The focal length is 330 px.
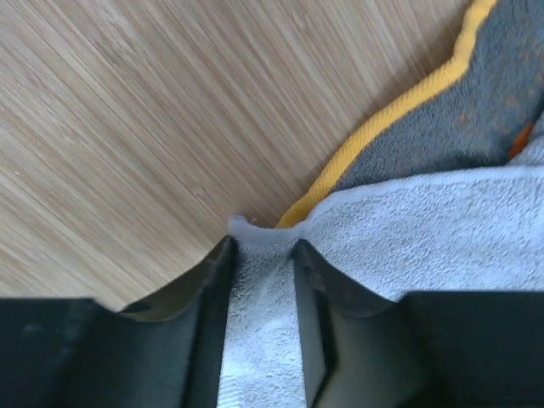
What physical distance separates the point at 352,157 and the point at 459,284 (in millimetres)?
82

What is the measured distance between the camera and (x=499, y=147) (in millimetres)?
146

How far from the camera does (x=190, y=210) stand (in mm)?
144

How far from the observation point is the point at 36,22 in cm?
11.1

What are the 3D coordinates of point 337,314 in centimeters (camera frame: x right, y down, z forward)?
(1.3, 2.1, 6.6)

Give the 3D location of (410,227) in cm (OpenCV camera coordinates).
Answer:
(6.2, 1.0, 15.1)

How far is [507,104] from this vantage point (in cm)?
14.2

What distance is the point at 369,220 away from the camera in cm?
14.8

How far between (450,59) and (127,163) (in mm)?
138

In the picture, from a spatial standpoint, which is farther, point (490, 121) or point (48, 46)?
point (490, 121)

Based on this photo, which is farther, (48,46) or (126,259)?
(126,259)

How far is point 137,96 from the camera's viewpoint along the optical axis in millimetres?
124

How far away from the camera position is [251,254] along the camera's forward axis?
145 mm

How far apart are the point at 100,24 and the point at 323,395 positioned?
13.4 centimetres

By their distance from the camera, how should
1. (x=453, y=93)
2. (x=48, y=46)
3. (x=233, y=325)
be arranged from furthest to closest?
(x=233, y=325)
(x=453, y=93)
(x=48, y=46)

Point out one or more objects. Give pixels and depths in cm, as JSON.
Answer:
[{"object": "dark grey towel", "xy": [476, 102], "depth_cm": 13.7}, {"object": "light grey towel", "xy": [442, 229], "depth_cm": 15.1}]

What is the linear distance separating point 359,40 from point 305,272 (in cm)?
9.1

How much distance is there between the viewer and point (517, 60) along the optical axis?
13.7 cm
